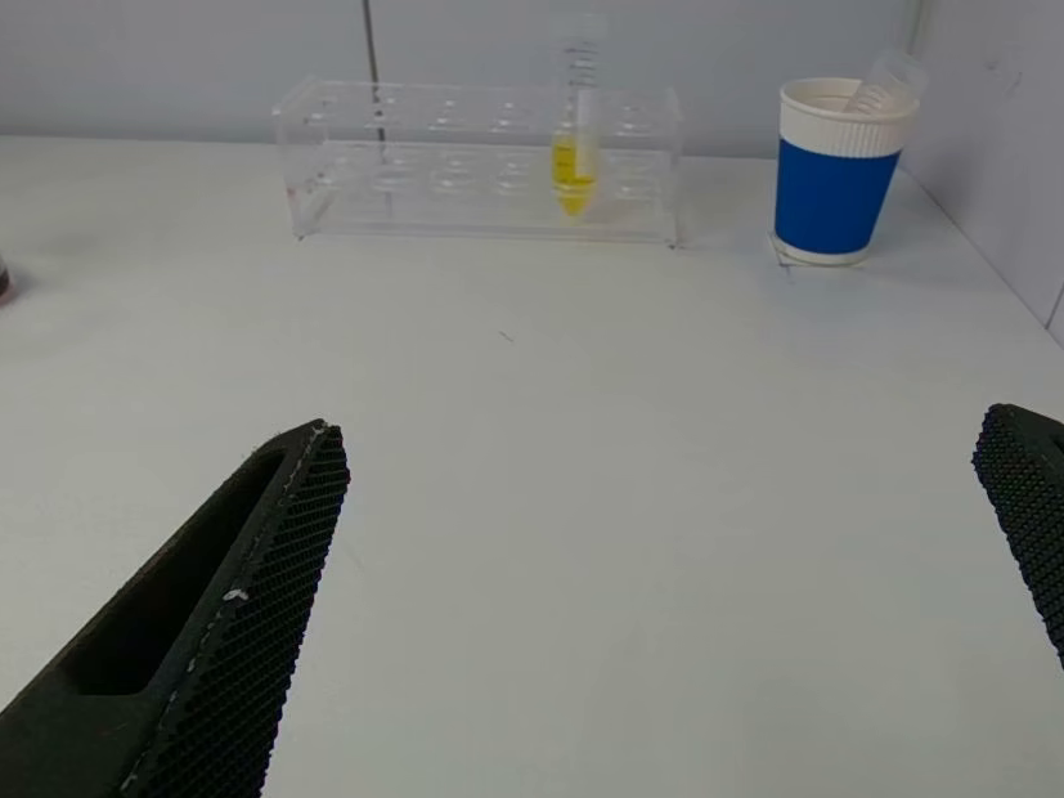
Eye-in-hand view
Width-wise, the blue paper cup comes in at 6.5 cm.
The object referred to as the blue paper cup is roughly 11.2 cm long.
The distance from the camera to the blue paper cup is 45.4 cm.
